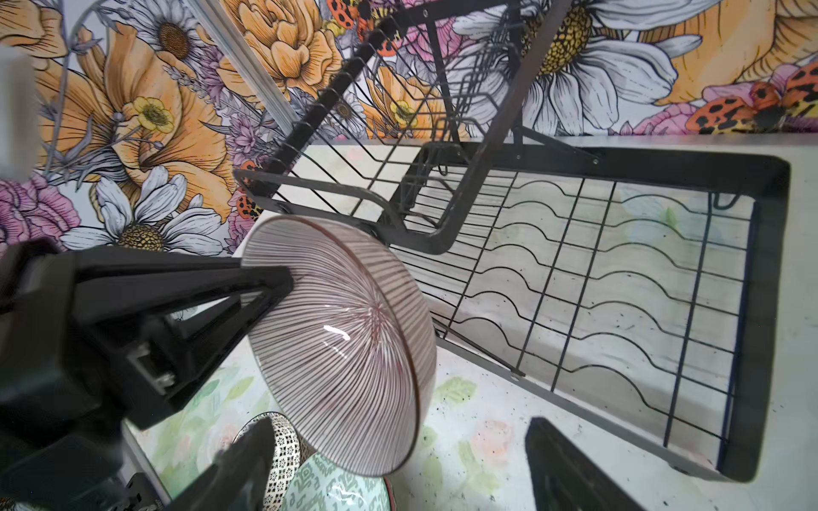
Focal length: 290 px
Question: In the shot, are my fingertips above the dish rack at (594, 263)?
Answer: no

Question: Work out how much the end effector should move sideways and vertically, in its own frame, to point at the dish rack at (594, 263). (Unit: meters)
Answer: 0.239 m to the right / 0.061 m down

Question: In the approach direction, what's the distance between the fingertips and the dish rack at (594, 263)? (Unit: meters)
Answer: 0.249 m

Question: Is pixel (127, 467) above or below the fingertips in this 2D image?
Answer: below

